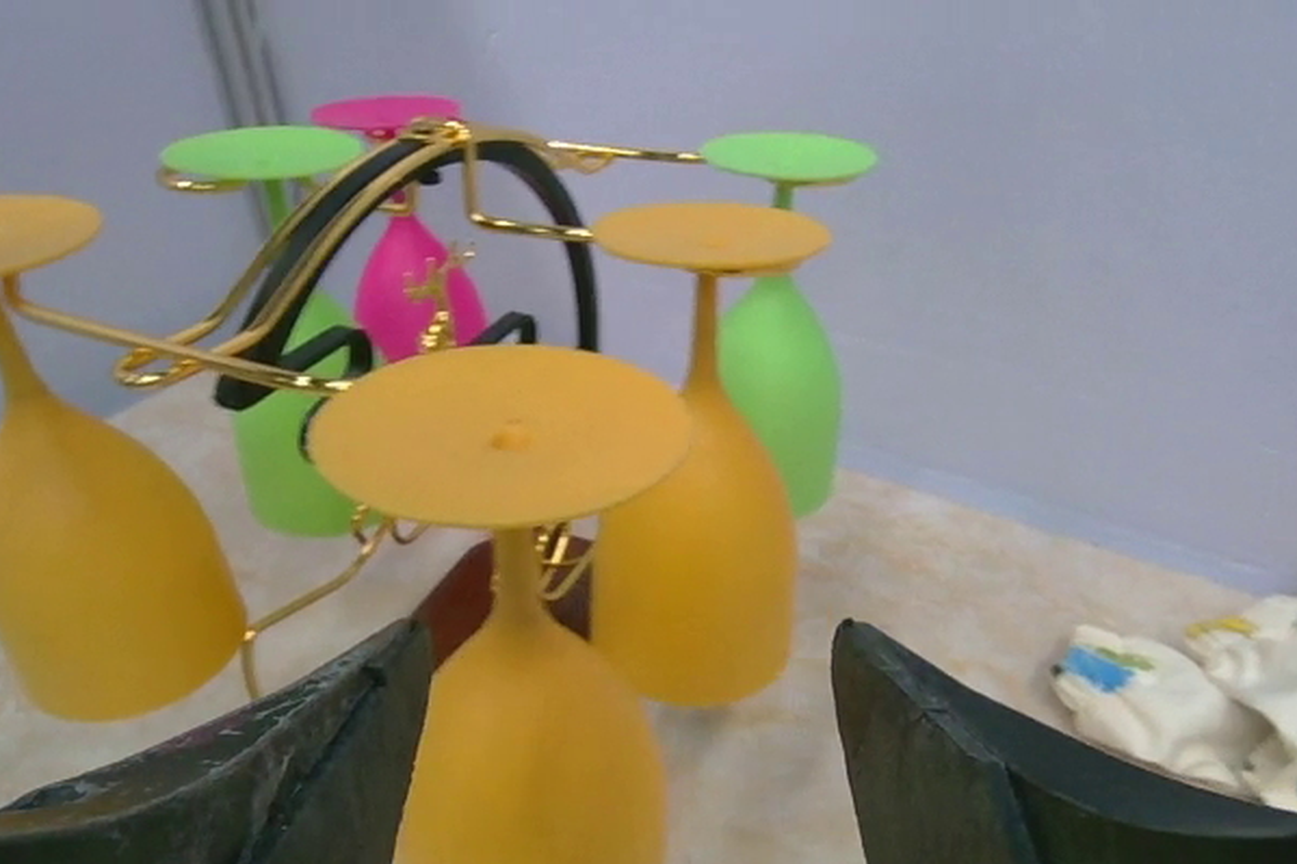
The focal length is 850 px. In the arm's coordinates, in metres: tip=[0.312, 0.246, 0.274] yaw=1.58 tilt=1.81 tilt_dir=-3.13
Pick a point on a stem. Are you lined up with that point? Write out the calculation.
Stem: pixel (20, 380)
Spot straight below the gripper: below the picture
Error right in the picture ≈ -0.193 m
Error up in the picture ≈ 0.132 m
Picture right, in the arm's axes = (cos(yaw), sin(yaw)) = (cos(1.58), sin(1.58)) = (-0.009, 1.000)
Picture up, in the arm's axes = (-sin(yaw), cos(yaw)) = (-1.000, -0.009)
Move = error right · picture right + error up · picture up = -0.193 · (-0.009, 1.000) + 0.132 · (-1.000, -0.009) = (-0.130, -0.194) m
Goal = tip + move = (0.312, 0.246) + (-0.130, -0.194) = (0.182, 0.052) m
Distance to move = √((-0.130)² + (-0.194)²) = 0.234 m
Lined up (within 0.02 m)? 0.234 ≥ 0.02, so no
